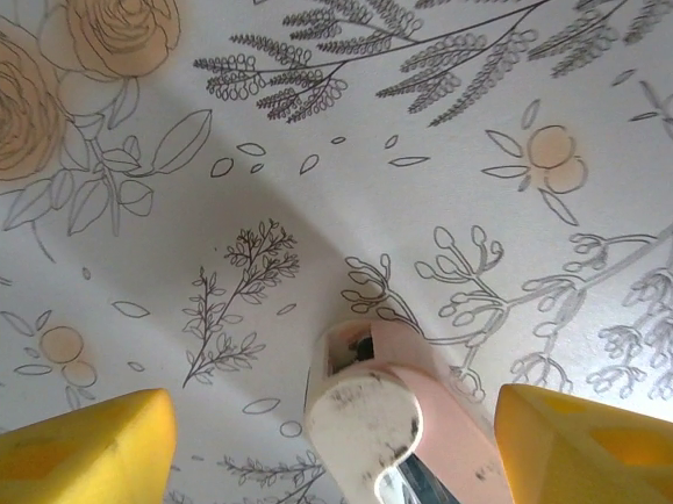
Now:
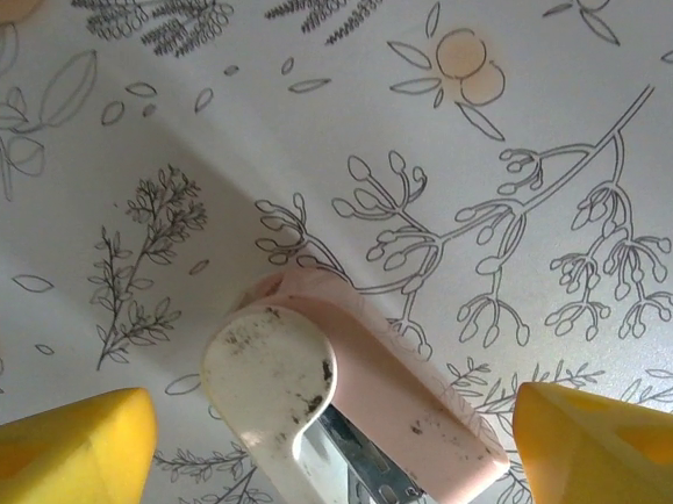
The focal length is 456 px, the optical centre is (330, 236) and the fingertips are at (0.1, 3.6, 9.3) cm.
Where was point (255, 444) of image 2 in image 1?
[343, 478]
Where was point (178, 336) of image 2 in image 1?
[260, 366]
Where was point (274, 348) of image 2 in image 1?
[372, 406]
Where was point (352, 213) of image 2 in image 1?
[432, 275]
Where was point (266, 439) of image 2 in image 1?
[354, 476]
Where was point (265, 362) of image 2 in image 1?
[363, 417]
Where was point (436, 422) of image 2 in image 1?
[498, 472]
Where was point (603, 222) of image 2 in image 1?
[652, 302]
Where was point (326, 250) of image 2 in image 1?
[403, 304]
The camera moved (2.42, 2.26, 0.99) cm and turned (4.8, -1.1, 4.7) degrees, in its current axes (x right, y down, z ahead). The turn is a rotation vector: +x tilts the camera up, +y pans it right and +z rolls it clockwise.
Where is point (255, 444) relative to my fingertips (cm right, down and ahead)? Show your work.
In image 1: (343, 478)
Lens distortion: small
Without the rotation = (343, 478) rotated by (-4.8, 1.1, -4.7) degrees = (375, 527)
Parallax in x = 375 - 255 = 120 px
Pixels from centre = 375 - 330 = 45 px
Depth = (focal length * move right - pixels from centre * move ahead) / parallax = (456 * 2.42 - 45 * 0.99) / 120 = (1103.52 - 44.55) / 120 = 1058.97 / 120 = 8.8 cm
Right of the camera = (x - centre x) * depth / focal length = (255 - 330) * 8.8 / 456 = -1.4 cm
Down from the camera = (y - centre y) * depth / focal length = (444 - 236) * 8.8 / 456 = 4.0 cm
From the fingertips = (right, down, depth) - fingertips = (-1.4, 4.0, 8.8) - (0.1, 3.6, 9.3) = (-1.5, 0.4, -0.5) cm
Would closing now pinch that exact spot? yes
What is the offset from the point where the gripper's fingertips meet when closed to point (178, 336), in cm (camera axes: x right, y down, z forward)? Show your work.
In image 1: (260, 366)
Lens distortion: small
Without the rotation = (260, 366) rotated by (-4.8, 1.1, -4.7) degrees = (280, 413)
Parallax in x = 280 - 178 = 102 px
Pixels from centre = 280 - 330 = -50 px
Depth = (focal length * move right - pixels from centre * move ahead) / parallax = (456 * 2.42 - (-50) * 0.99) / 102 = (1103.52 - (-49.5)) / 102 = 1153.02 / 102 = 11.3 cm
Right of the camera = (x - centre x) * depth / focal length = (178 - 330) * 11.3 / 456 = -3.8 cm
Down from the camera = (y - centre y) * depth / focal length = (336 - 236) * 11.3 / 456 = 2.5 cm
From the fingertips = (right, down, depth) - fingertips = (-3.8, 2.5, 11.3) - (0.1, 3.6, 9.3) = (-3.9, -1.1, 2.0) cm
Would closing now pinch that exact spot? no
